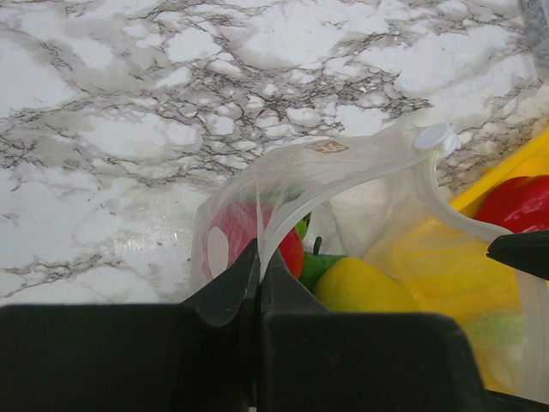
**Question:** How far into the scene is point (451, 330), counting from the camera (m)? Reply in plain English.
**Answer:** The camera sees point (451, 330) at a depth of 0.032 metres.

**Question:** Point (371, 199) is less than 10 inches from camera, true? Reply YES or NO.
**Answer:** NO.

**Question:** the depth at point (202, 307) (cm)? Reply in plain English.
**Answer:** The estimated depth of point (202, 307) from the camera is 7.7 centimetres.

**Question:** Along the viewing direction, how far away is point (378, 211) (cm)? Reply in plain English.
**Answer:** Point (378, 211) lies at roughly 37.4 centimetres from the camera.

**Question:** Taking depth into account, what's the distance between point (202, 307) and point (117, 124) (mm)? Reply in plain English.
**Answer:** Going straight from point (202, 307) to point (117, 124) covers 323 millimetres.

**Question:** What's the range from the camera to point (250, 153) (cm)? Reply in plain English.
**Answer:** The depth of point (250, 153) is 36.2 centimetres.

